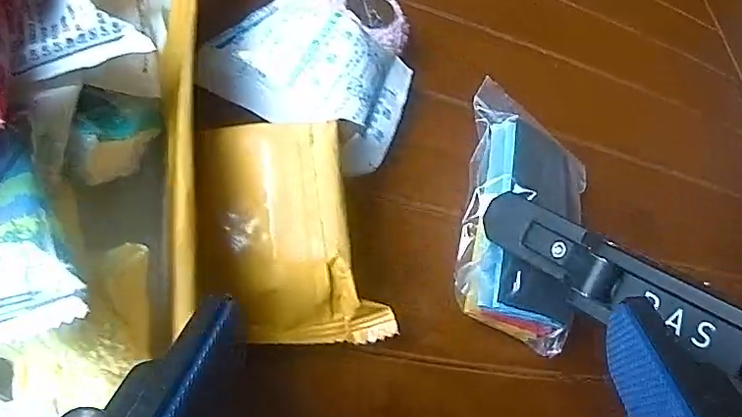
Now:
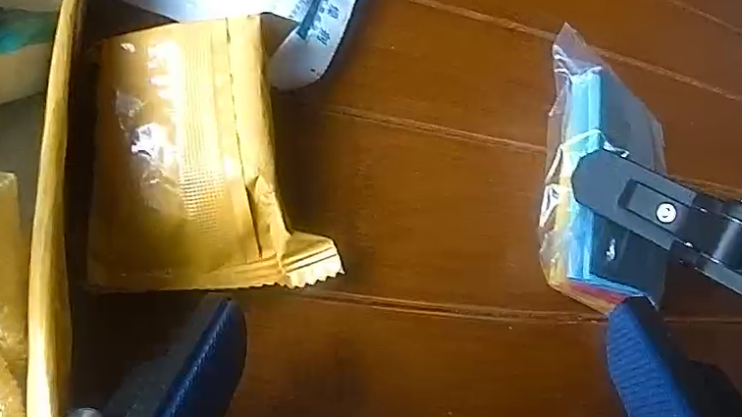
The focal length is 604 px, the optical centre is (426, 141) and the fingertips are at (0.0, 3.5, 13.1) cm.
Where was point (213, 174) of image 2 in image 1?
[300, 251]
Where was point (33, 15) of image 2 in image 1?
[135, 100]
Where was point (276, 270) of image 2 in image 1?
[343, 329]
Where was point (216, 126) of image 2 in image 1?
[303, 212]
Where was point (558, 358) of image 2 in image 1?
[571, 408]
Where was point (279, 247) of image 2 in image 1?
[348, 312]
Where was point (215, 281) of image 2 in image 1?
[294, 337]
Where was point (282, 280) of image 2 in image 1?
[348, 338]
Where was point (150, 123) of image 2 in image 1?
[247, 206]
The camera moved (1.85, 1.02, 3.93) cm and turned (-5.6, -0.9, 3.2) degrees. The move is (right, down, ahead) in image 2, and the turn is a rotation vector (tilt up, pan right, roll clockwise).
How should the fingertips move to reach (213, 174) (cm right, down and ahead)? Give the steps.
Match in image 1: (300, 251)
Lens distortion: small
With the camera's turn undone = (300, 251) rotated by (5.6, 0.9, -3.2) degrees = (316, 197)
Disparity in x = 316 - 213 = 103 px
Pixels from centre = 316 - 426 = -110 px
Depth = (focal length × move right - pixels from centre × move ahead) / disparity = (604 × 1.85 - (-110) × 3.93) / 103 = (1117.4 - (-432.3)) / 103 = 1549.7 / 103 = 15.0 cm
Right of the camera ≈ -5.5 cm
Down from the camera ≈ 0.9 cm
From the fingertips = (right, down, depth) - fingertips = (-5.5, 0.9, 15.0) - (0.0, 3.5, 13.1) = (-5.5, -2.6, 1.9) cm
Between the fingers? no
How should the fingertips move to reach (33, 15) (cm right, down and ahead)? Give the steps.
Match in image 1: (135, 100)
Lens distortion: too large to triangulate
Depth ≈ 13.8 cm
Right of the camera ≈ -10.8 cm
Down from the camera ≈ -3.5 cm
From the fingertips = (right, down, depth) - fingertips = (-10.8, -3.5, 13.8) - (0.0, 3.5, 13.1) = (-10.8, -7.0, 0.7) cm
Between the fingers? no
